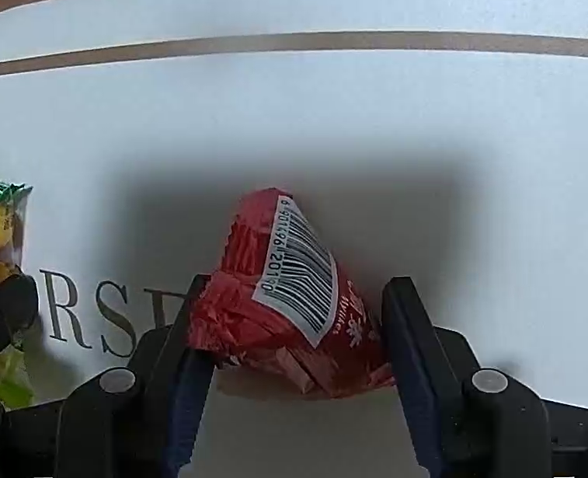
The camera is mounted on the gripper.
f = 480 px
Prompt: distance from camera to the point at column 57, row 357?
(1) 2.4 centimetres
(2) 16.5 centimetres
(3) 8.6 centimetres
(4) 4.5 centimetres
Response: 2

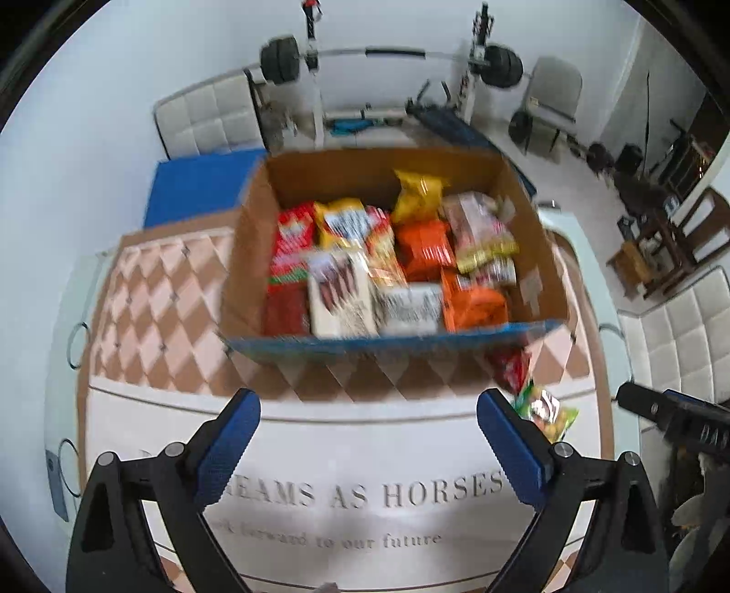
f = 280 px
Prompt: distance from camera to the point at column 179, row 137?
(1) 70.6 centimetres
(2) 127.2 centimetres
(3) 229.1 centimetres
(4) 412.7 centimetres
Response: 1

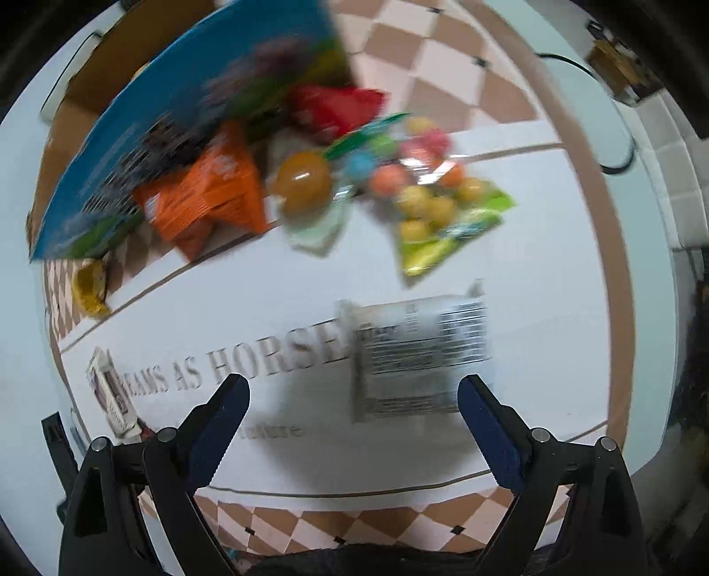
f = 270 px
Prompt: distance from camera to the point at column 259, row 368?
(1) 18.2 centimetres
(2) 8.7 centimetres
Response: 1

